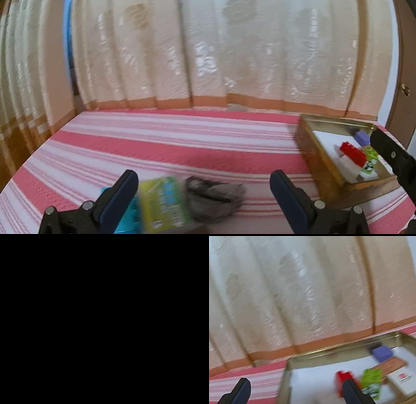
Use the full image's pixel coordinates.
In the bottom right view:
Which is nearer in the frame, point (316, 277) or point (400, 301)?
point (316, 277)

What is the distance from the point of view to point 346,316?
17.59 inches

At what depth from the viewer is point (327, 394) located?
0.650ft

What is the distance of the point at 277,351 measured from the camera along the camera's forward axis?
1.382ft

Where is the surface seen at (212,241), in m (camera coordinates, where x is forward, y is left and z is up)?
(0.350, 0.330, 0.297)

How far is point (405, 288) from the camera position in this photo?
0.435m

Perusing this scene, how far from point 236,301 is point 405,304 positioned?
1.923ft

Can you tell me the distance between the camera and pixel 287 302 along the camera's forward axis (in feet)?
1.335

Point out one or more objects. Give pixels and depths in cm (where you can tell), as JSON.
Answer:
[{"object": "tray", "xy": [285, 390]}, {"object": "white card", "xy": [408, 381], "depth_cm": 16.6}, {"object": "red brick", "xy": [343, 379]}]

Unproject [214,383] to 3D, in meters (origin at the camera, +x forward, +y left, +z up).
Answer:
(0.342, 0.313, -0.196)

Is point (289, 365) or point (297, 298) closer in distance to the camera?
point (289, 365)

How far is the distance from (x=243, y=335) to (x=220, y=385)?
0.582 ft

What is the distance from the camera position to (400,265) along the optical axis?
409mm

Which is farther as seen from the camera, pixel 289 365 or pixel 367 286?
pixel 367 286

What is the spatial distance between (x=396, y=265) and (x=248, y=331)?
1.778 ft

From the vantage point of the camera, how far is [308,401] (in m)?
0.221

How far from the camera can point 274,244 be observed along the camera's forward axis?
36.3 cm

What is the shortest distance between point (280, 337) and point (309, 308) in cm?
12.3
